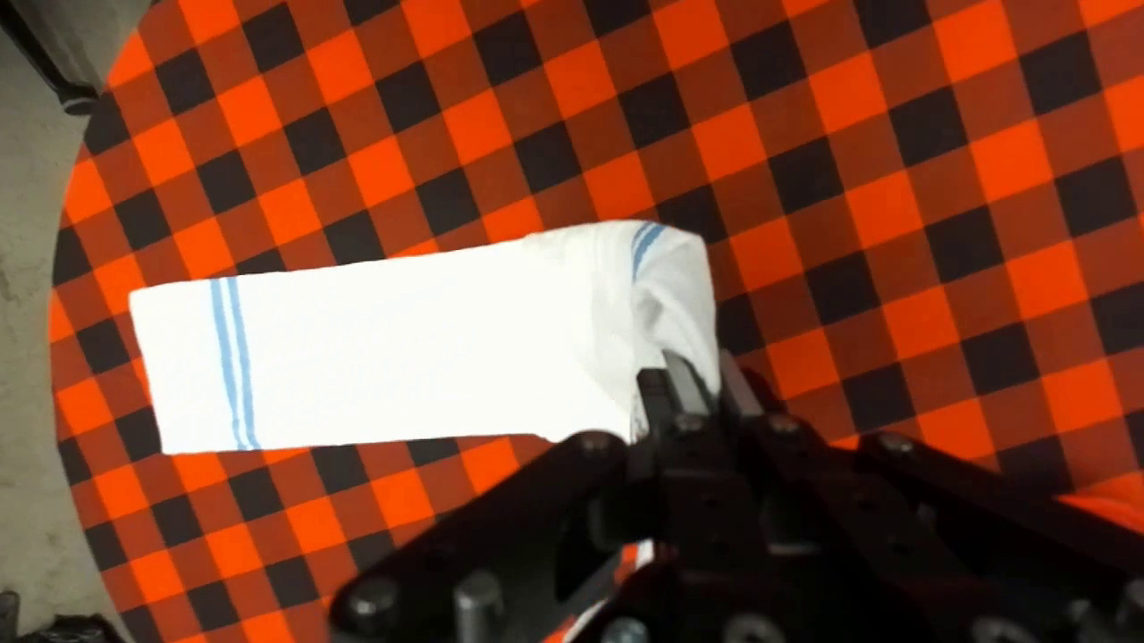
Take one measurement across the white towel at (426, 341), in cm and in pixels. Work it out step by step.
Physical span ≈ 13.6 cm
Opposite edges: (415, 257), (440, 437)
Apparent span = sqrt((440 - 415)^2 + (437 - 257)^2) = 182 px
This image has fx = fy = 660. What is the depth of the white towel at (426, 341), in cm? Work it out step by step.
Distance from the camera = focal length * physical span / apparent span = 660 * 13.6 / 182 = 49.3 cm
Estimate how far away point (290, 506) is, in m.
0.544
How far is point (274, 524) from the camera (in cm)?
54.9
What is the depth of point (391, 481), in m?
0.526
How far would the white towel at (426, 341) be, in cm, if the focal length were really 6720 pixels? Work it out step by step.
Distance from the camera = focal length * physical span / apparent span = 6720 * 13.6 / 182 = 502.2 cm
